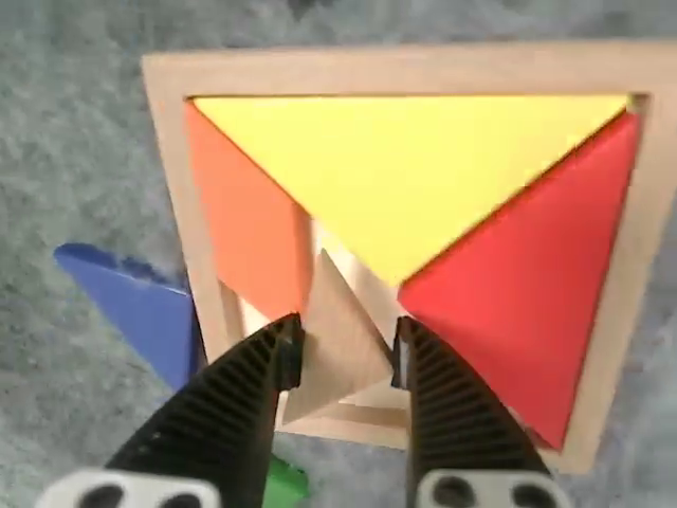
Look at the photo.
Question: Could you work out the distance between the violet-blue triangle near (128, 303) and the square wooden tray near (369, 69)? Tell me briefly.
Answer: Estimated: 4.3 in.

Question: Tell me the distance from the camera to the square wooden tray near (369, 69). Tell me briefly.
Answer: I'd estimate 4.3 in.

Question: Work out how far the yellow triangle near (413, 169) is from the camera's viewpoint. Tell me briefly.
Answer: The yellow triangle near (413, 169) sits about 4.7 in away.

